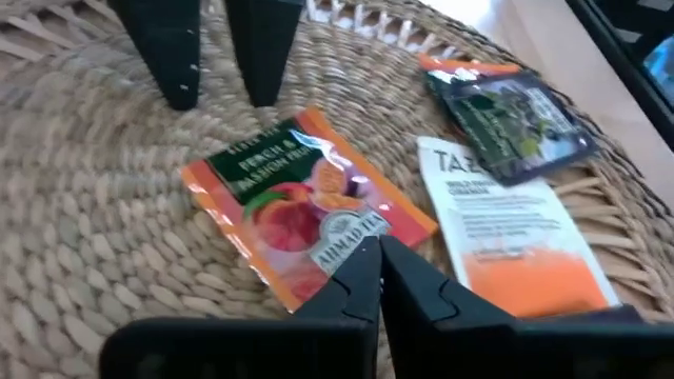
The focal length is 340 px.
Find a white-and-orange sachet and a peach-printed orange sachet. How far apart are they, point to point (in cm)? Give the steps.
White-and-orange sachet: pixel (517, 242), depth ≈ 13.0 cm
Peach-printed orange sachet: pixel (305, 205), depth ≈ 12.7 cm
Difference across the image ≈ 8.2 cm
Depth difference = 13.0 − 12.7 = 0.3 cm
Total distance = √(difference across the image² + depth difference²) = √(8.2² + 0.3²) = 8.2 cm
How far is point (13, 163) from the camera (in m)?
0.120
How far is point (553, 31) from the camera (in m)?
0.283
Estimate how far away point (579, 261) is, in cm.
13.2
